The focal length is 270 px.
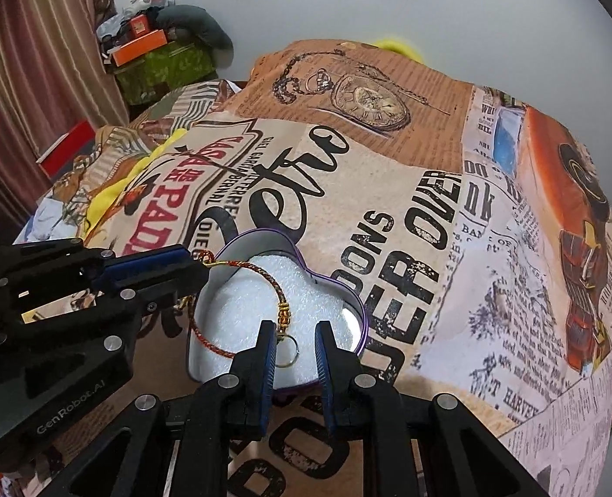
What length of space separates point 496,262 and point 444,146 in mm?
229

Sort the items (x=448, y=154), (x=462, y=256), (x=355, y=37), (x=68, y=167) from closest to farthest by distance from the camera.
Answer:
(x=462, y=256) < (x=448, y=154) < (x=68, y=167) < (x=355, y=37)

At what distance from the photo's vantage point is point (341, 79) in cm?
37.6

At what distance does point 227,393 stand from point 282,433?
2.89 inches

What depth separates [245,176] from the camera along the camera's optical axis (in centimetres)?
24.6

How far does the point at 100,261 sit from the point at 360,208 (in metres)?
0.180

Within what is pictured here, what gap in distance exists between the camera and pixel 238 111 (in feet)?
1.183

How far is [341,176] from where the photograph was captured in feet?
0.820

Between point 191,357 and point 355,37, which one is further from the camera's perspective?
point 355,37

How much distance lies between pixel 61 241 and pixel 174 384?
11.5 cm

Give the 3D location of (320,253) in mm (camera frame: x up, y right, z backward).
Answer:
(-4, 10, -183)

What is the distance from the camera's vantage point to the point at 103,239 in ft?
0.733

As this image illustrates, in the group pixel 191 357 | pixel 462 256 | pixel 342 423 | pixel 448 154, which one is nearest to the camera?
pixel 342 423

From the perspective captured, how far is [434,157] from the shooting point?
0.302m

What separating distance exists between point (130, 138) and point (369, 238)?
85.3 centimetres

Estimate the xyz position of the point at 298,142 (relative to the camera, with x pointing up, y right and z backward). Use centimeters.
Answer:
(12.1, -0.8, -29.0)

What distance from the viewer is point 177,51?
3.329ft

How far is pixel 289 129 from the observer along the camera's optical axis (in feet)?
1.013

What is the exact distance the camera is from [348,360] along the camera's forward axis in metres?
0.090

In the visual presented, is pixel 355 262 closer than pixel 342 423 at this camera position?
No

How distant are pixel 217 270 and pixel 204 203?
0.267 feet

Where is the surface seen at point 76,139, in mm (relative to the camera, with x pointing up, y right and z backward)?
(459, -905, -716)

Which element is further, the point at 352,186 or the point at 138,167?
the point at 138,167
